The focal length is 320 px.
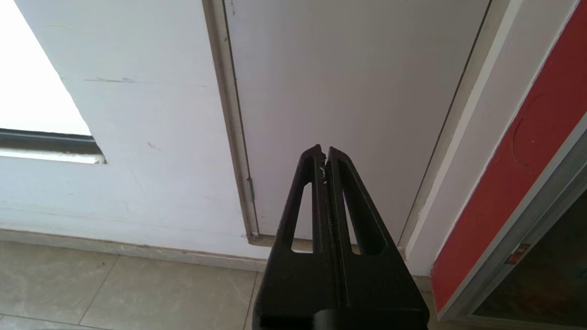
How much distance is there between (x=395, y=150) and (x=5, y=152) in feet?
3.81

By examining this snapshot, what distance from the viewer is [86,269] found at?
4.170 ft

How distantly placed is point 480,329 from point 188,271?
1.07 metres

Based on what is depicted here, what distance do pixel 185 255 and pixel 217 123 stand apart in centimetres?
67.8

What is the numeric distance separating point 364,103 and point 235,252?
769 mm

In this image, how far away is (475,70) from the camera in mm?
653

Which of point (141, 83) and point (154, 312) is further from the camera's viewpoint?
point (154, 312)

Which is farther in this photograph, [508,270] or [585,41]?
[508,270]

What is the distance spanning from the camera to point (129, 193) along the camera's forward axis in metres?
1.04

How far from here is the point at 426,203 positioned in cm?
91.8

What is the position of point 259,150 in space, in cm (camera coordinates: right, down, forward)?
(-9.4, -3.9, 88.4)

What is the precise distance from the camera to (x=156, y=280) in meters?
1.23

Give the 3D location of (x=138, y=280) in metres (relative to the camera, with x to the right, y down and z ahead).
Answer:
(-0.604, 0.446, 1.234)

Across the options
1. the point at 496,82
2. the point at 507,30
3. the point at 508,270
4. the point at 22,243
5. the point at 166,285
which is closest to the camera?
the point at 507,30

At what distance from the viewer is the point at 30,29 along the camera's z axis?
68.9 cm

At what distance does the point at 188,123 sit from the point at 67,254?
0.96 metres

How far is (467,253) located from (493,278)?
0.249 feet

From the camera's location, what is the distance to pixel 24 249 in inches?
52.99

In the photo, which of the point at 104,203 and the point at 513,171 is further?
the point at 104,203

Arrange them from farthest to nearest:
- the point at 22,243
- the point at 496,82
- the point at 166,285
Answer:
the point at 22,243, the point at 166,285, the point at 496,82

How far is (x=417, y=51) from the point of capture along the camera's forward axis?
2.128 ft

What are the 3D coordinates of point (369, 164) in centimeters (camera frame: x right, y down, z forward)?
(20.2, -0.3, 86.4)

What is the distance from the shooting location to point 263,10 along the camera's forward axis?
63.4 centimetres
